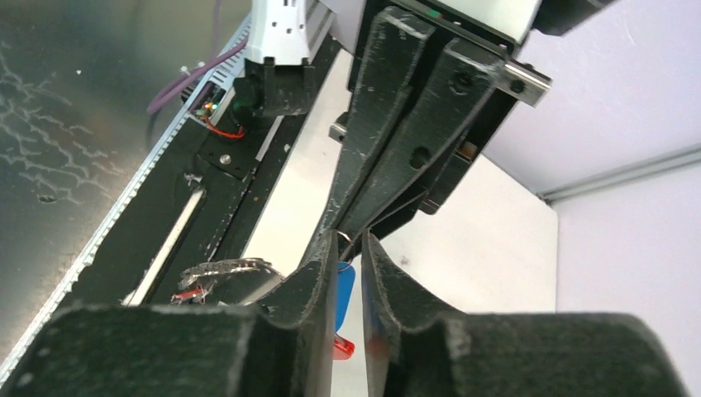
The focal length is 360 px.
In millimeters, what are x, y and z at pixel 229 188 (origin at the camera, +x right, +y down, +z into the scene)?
(-174, -15, 498)

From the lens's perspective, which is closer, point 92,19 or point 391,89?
point 391,89

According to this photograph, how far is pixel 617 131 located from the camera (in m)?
0.741

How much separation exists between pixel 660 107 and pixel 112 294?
0.939m

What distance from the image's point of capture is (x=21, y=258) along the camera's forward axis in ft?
1.191

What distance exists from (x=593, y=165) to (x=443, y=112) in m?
0.893

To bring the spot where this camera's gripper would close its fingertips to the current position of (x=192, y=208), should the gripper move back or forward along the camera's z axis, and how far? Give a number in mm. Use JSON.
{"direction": "forward", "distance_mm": 314}

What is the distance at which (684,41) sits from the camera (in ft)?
1.848

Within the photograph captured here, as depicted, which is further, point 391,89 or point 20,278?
point 20,278

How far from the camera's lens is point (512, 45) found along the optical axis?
13.4 cm

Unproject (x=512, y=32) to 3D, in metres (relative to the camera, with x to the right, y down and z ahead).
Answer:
(0.060, -0.063, 0.135)

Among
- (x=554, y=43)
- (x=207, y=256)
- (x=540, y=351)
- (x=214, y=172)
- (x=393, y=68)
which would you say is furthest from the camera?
(x=554, y=43)

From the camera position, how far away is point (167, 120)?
0.477 metres

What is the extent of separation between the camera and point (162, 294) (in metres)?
0.420

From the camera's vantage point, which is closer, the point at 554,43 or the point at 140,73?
the point at 140,73

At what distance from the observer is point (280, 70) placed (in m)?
0.417

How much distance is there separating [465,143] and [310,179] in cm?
42.3

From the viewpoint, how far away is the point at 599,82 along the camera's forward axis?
0.661 meters

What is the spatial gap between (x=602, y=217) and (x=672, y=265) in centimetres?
18.2

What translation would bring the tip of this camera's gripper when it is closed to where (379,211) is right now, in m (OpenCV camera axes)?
(0.013, -0.011, 0.003)

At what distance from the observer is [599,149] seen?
794 mm

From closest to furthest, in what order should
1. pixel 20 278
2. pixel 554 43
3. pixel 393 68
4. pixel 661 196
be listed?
pixel 393 68
pixel 20 278
pixel 554 43
pixel 661 196

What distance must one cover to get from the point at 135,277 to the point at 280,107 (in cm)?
26.1

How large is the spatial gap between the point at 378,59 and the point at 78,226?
0.418 m

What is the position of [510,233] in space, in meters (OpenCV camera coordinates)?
(0.357, 0.080, 0.809)

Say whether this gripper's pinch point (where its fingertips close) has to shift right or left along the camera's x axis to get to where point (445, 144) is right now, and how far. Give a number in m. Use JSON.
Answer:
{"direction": "right", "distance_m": 0.038}

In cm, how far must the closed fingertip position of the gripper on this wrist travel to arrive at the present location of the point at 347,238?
0.5
